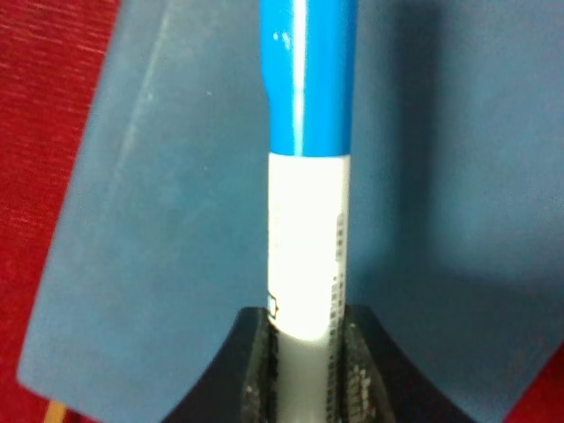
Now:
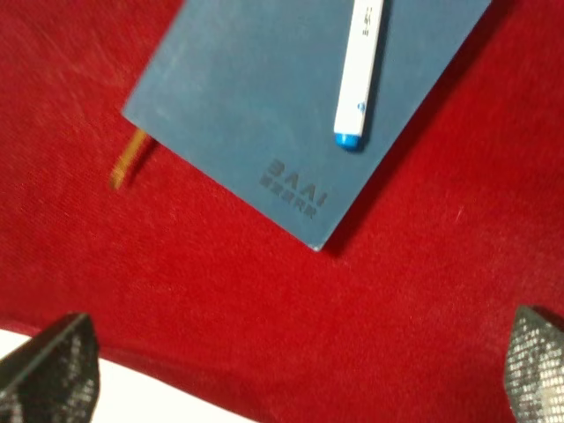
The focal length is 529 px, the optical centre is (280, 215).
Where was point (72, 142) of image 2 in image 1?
out of view
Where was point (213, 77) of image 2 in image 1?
[152, 310]
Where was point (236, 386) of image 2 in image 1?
out of view
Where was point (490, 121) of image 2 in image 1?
out of view
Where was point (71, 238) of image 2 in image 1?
out of view
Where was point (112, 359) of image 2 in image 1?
out of view
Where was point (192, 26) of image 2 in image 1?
[81, 229]
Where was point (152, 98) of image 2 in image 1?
[50, 356]
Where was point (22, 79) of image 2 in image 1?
out of view
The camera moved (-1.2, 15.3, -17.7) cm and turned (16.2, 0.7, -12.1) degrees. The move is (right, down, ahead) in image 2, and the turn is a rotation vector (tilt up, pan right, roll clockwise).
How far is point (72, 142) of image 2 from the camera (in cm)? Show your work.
In image 1: out of view, so can't triangulate
Estimated depth ≈ 37.1 cm
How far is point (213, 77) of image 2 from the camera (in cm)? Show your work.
In image 1: (152, 310)
Lens distortion: small
With the camera's turn undone = (152, 310) rotated by (-16.2, -0.7, 12.1) degrees = (98, 443)
Disparity in y = 443 - 77 = 366 px
Pixels from centre = 443 - 215 = 228 px
Depth = (focal length * move down - pixels from centre * move ahead) / disparity = (529 * 15.3 - 228 * (-17.7)) / 366 = (8093.7 - (-4035.6)) / 366 = 12129.3 / 366 = 33.1 cm
